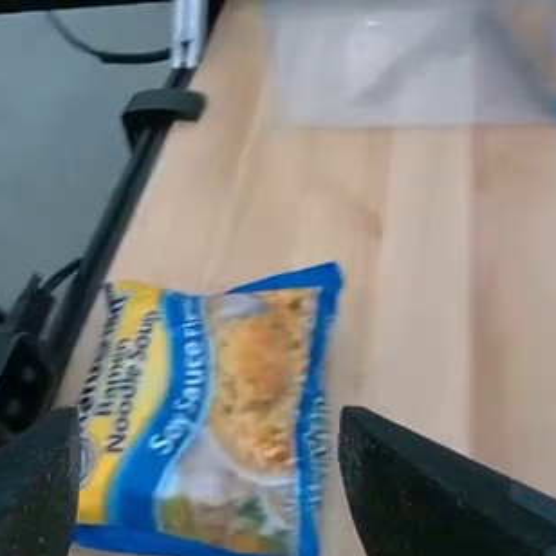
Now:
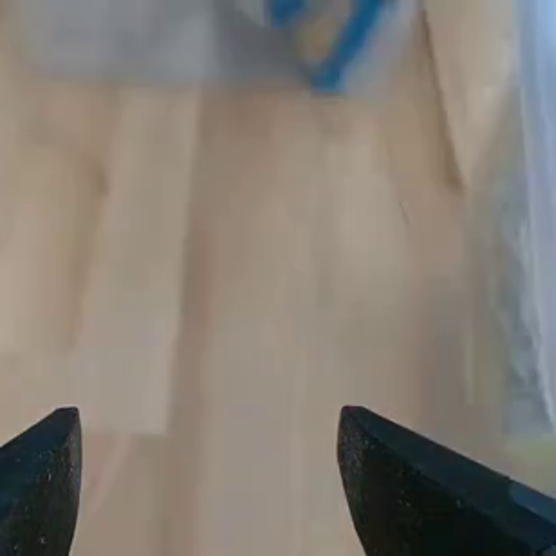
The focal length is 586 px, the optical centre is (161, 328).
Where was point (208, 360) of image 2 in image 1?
[506, 401]
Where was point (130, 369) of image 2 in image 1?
[423, 403]
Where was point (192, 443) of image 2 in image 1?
hidden
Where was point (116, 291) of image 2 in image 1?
[400, 327]
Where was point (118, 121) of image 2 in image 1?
[384, 167]
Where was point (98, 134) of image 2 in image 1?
[365, 178]
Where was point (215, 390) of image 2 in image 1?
[518, 433]
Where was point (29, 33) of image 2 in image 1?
[288, 85]
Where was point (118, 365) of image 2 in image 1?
[409, 399]
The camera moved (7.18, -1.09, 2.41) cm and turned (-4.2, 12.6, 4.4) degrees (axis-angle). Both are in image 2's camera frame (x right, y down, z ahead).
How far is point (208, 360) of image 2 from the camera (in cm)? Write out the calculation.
In image 1: (506, 401)
Lens distortion: small
Corrected for the turn = (506, 401) rotated by (4.2, -12.6, -4.4) degrees = (351, 333)
Shift in x = 351 - 208 = 143 px
Pixels from centre = 351 - 161 = 190 px
Depth = (focal length × move right - pixels from centre × move ahead) / shift = (586 × 7.18 - 190 × 2.41) / 143 = (4207.48 - 457.9) / 143 = 3749.58 / 143 = 26.2 cm
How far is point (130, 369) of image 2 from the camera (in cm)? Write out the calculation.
In image 1: (423, 403)
Lens distortion: small
Corrected for the turn = (423, 403) rotated by (4.2, -12.6, -4.4) degrees = (282, 342)
Shift in x = 282 - 130 = 152 px
Pixels from centre = 282 - 161 = 121 px
Depth = (focal length × move right - pixels from centre × move ahead) / shift = (586 × 7.18 - 121 × 2.41) / 152 = (4207.48 - 291.61) / 152 = 3915.87 / 152 = 25.8 cm
